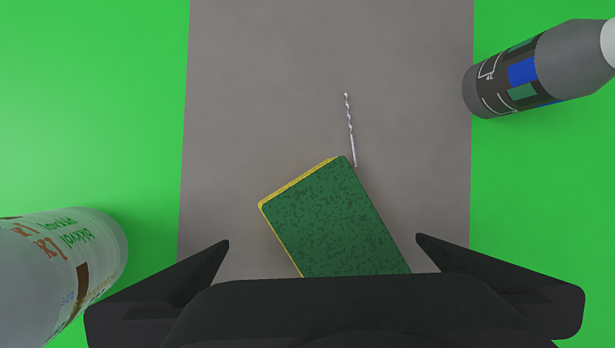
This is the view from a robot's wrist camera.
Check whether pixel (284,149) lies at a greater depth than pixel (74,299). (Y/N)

Y

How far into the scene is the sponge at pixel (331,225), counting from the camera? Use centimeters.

18.8

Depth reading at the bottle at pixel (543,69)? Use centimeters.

18.8

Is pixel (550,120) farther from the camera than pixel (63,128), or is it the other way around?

pixel (550,120)

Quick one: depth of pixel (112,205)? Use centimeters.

18.5

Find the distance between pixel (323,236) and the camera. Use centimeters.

18.7

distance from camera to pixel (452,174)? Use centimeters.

24.8

